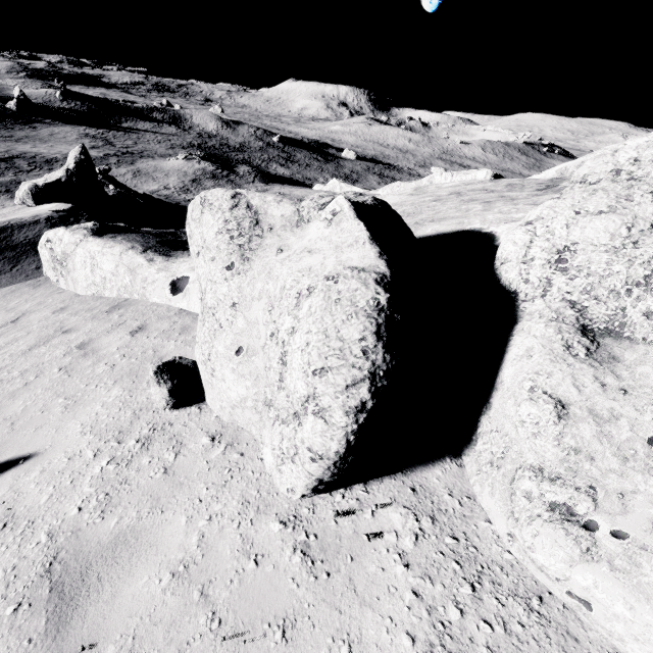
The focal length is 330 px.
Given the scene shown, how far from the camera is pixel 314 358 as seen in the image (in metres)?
2.21

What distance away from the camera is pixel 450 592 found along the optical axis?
1.91 metres

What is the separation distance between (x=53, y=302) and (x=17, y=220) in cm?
973

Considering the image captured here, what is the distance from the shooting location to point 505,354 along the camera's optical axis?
8.62ft

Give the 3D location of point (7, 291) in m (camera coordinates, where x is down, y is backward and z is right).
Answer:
(-1.26, -11.70, -11.43)

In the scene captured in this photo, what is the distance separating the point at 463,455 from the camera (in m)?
2.72

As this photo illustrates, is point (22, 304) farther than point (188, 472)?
Yes

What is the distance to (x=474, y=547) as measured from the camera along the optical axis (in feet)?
6.89

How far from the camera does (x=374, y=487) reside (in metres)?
2.61

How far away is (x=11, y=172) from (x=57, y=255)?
38.2m

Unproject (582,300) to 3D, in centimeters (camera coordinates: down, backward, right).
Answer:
(-20, -257, 201)

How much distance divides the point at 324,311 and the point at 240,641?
203 cm

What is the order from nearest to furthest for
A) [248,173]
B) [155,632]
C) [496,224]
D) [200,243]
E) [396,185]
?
[155,632] < [200,243] < [496,224] < [396,185] < [248,173]

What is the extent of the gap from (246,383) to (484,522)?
2.25m

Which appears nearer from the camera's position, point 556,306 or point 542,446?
point 542,446

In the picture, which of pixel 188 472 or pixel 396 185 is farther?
pixel 396 185

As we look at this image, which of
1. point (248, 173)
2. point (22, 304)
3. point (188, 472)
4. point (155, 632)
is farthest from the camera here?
point (248, 173)

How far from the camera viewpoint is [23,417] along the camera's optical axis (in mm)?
4664

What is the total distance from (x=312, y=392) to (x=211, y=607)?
148cm

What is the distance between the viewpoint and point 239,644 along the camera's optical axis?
1.88 meters

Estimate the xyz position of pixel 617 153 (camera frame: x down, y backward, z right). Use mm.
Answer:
(-1496, -2824, 2520)

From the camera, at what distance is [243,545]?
2383 millimetres

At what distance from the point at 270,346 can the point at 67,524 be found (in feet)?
7.76
